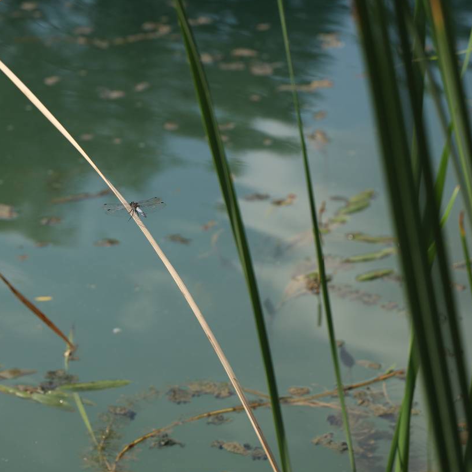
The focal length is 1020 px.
Input: what is distance of the dry reed stem at (257, 405) to the camera
Output: 4.5 feet
Input: how far apart the floating leaf at (94, 385) and the spot at (378, 362)
Output: 1.3 feet
Input: Is the spot at (271, 254) nearer the camera than the spot at (324, 382), or is it the reverse?
Output: the spot at (324, 382)
Input: Estimate how far from the lens the floating leaf at (94, 385) is.
Output: 4.6 feet
Input: How far does the spot at (378, 362) lie from the point of view of this shot?
Output: 4.7 feet
Input: Depth of the spot at (30, 374) from the viewer?
Output: 4.7 feet
